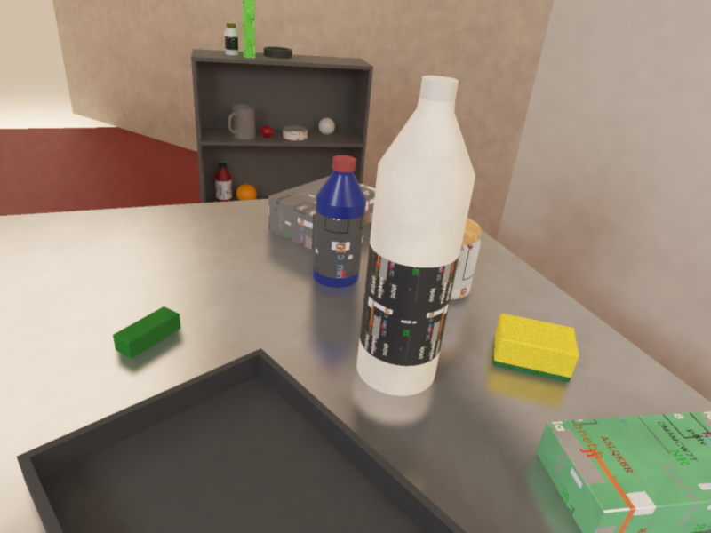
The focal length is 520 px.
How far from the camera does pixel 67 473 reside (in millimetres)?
426

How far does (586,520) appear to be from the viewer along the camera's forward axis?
1.362 feet

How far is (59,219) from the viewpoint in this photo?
2.739ft

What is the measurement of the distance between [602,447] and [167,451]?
1.244 ft

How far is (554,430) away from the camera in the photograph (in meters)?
0.46

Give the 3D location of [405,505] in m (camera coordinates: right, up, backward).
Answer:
(0.040, -0.192, -0.414)

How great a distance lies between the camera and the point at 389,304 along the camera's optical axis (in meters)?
0.49

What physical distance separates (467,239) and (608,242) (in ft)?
1.43

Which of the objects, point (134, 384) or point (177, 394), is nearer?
point (177, 394)

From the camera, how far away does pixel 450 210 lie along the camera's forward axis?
44.6 cm

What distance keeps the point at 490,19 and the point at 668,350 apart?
223.1cm

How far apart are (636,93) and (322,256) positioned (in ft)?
2.00

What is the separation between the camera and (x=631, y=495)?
1.338 ft

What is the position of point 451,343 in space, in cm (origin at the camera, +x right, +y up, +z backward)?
(11.8, -9.4, -63.1)

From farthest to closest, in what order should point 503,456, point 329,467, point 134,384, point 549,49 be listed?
point 549,49 > point 134,384 > point 503,456 > point 329,467

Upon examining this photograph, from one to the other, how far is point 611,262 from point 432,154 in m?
0.67

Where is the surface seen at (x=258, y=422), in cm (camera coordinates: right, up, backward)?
(-9.2, -14.8, -49.1)

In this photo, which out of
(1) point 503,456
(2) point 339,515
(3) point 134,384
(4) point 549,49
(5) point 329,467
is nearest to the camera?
(2) point 339,515

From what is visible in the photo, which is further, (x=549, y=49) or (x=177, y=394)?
(x=549, y=49)

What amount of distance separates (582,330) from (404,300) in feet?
1.06

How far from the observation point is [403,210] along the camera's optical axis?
447 millimetres

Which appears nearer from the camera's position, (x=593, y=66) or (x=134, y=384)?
(x=134, y=384)

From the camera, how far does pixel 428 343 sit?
1.699ft
